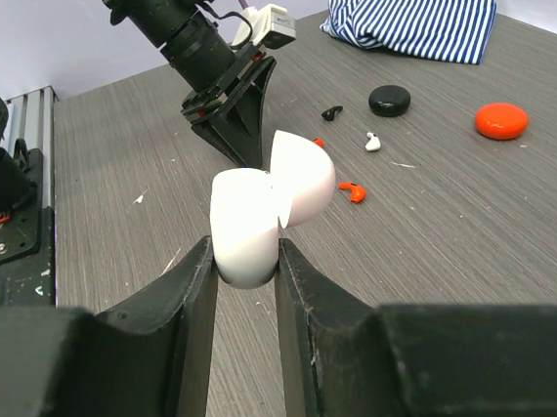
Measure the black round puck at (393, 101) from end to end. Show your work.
Physical span ≈ 4.7 cm
Opposite edges: (368, 101), (409, 101)
Span in the image = 409 - 368 = 41 px
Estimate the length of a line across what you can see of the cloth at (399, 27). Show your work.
Physical span ≈ 25.2 cm
Opposite edges: (321, 27), (491, 27)
Span in the image = 491 - 321 = 170 px
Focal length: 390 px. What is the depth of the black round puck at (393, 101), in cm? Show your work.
Depth = focal length * physical span / span in the image = 390 * 4.7 / 41 = 44.7 cm
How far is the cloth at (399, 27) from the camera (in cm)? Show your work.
Depth = focal length * physical span / span in the image = 390 * 25.2 / 170 = 57.8 cm
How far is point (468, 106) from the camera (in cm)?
45.1
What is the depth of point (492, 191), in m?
0.359
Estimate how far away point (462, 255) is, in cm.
32.0
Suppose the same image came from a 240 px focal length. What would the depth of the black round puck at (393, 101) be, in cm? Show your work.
Depth = focal length * physical span / span in the image = 240 * 4.7 / 41 = 27.5 cm
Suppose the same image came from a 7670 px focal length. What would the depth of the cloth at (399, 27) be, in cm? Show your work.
Depth = focal length * physical span / span in the image = 7670 * 25.2 / 170 = 1137.0 cm
